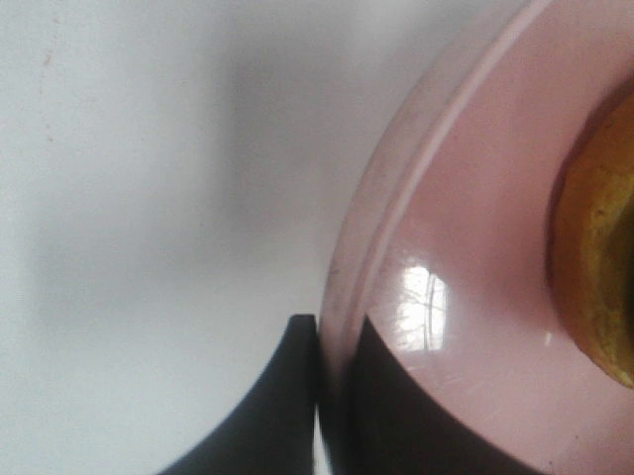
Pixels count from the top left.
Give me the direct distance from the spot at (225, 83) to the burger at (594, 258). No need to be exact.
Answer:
12 centimetres
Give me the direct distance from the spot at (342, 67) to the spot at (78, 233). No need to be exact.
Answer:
10 centimetres
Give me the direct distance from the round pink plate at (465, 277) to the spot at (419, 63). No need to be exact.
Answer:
10 centimetres
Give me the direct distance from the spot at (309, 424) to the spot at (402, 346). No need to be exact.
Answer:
5 centimetres
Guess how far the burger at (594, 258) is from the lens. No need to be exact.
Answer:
12 centimetres
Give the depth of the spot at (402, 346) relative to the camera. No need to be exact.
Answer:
12 centimetres
